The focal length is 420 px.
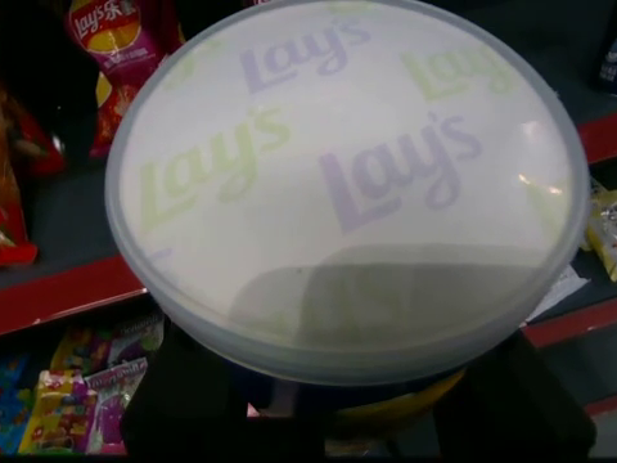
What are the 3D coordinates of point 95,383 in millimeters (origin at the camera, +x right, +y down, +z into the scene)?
(-362, 260, 688)

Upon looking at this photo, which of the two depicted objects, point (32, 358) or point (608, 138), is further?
point (32, 358)

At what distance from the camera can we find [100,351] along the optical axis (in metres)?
0.756

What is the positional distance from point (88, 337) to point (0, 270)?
0.489 m

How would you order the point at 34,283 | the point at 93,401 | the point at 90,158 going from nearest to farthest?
the point at 34,283 < the point at 90,158 < the point at 93,401

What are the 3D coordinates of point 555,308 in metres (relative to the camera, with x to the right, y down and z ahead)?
(0.418, 0.129, 0.697)

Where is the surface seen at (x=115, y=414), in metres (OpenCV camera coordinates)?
(-0.310, 0.294, 0.648)

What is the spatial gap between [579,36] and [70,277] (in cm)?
59.9

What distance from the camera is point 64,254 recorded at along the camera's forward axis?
351 millimetres

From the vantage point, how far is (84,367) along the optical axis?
733 mm

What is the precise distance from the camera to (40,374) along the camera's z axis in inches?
28.54

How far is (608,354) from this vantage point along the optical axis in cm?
101.3

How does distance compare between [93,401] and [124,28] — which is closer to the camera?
[124,28]

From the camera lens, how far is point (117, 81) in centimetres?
43.5

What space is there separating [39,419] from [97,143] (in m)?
0.521

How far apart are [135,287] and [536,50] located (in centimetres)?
49.8

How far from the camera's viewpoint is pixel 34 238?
374 mm

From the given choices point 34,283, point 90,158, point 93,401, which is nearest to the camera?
point 34,283

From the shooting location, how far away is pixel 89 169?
0.454 metres

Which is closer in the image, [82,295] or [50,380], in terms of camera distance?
[82,295]

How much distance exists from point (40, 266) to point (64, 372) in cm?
48.7

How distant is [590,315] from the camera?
70.2cm

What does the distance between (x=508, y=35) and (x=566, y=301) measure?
0.451 m
